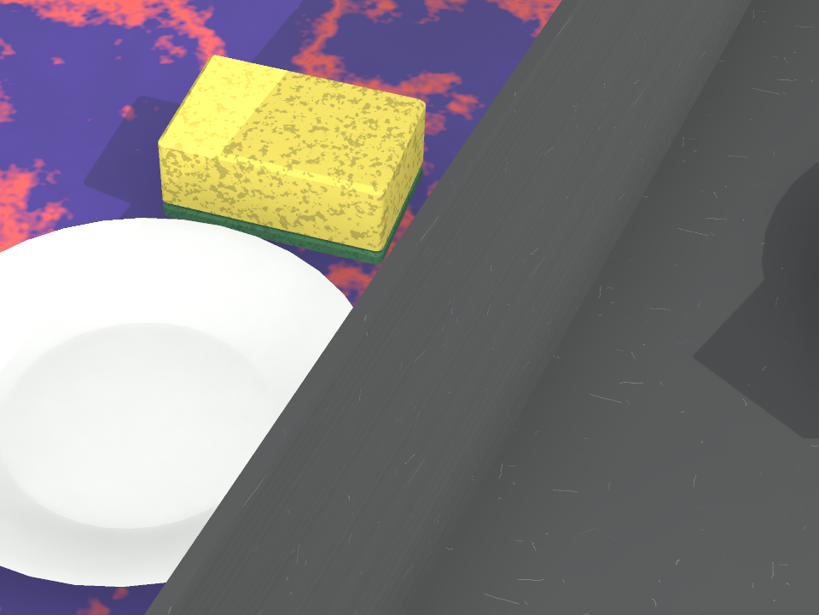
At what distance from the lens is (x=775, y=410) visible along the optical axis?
2.209 ft

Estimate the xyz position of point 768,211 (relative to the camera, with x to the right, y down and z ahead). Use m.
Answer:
(0.139, -0.037, 0.746)

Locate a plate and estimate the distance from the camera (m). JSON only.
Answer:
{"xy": [142, 387], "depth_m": 0.670}

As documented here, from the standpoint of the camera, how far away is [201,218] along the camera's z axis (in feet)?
2.400

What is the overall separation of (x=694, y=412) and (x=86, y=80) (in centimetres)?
29.4

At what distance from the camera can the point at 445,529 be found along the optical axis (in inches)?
24.32

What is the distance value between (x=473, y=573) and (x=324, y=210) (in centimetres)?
16.0

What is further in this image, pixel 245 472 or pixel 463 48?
pixel 463 48

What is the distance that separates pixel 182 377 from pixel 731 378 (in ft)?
0.637

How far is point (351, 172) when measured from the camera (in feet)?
2.302

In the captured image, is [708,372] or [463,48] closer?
[708,372]

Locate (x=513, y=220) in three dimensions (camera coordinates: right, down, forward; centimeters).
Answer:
(3.1, -2.6, 57.0)

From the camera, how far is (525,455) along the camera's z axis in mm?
655

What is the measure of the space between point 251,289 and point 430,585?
138 millimetres

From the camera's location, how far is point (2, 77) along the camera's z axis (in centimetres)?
79.4

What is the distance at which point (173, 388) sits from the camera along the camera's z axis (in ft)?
2.199

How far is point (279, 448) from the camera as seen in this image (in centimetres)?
43.5

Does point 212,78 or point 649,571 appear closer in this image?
point 649,571
